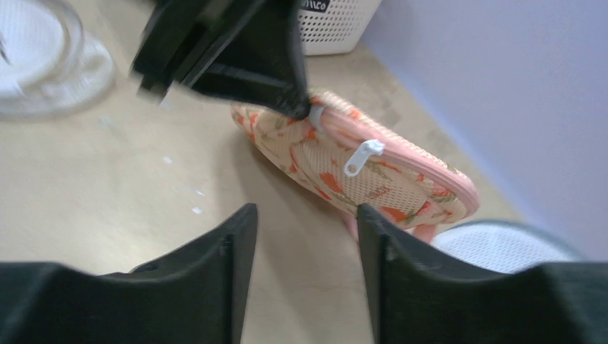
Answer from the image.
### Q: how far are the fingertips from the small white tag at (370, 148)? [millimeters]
about 45 millimeters

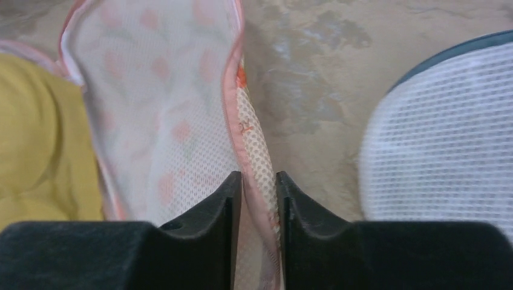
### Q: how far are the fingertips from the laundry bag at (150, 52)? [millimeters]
about 170 millimeters

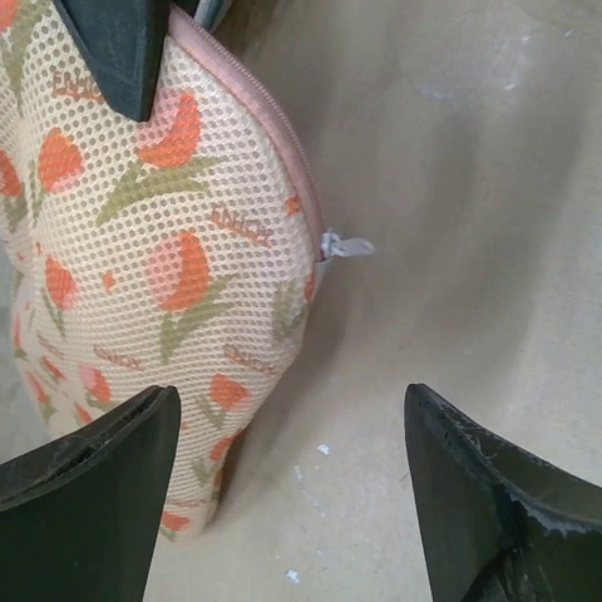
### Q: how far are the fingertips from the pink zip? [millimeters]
about 108 millimeters

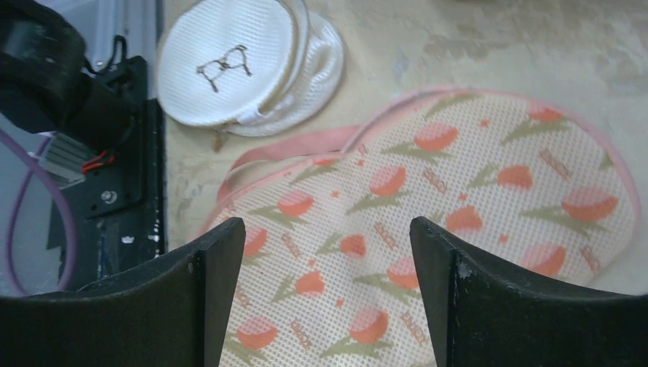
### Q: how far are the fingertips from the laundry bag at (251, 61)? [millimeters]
about 244 millimeters

